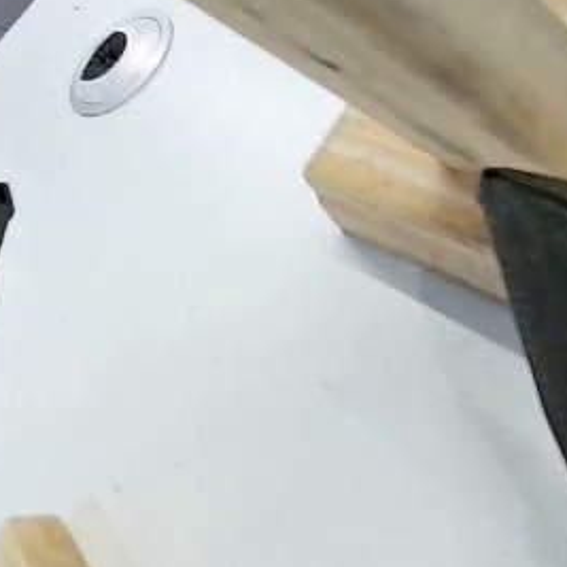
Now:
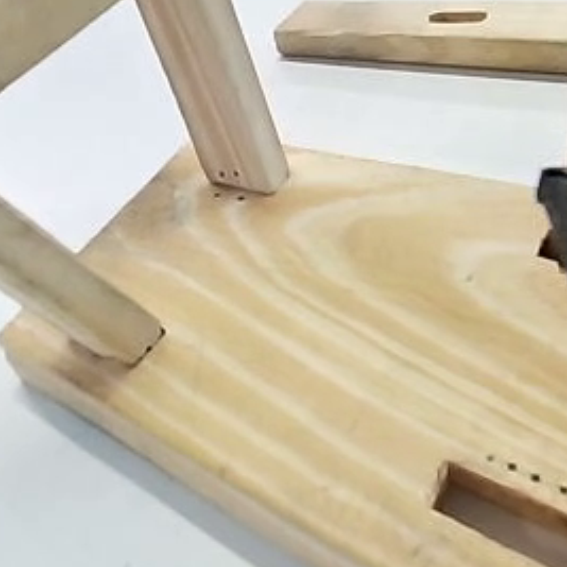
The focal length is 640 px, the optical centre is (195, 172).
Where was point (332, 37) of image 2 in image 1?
out of view
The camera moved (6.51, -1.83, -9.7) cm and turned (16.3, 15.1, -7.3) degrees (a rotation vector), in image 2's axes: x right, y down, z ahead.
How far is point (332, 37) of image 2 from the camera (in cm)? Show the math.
Same point in image 1: out of view, so can't triangulate
Depth by eye ≈ 36.9 cm
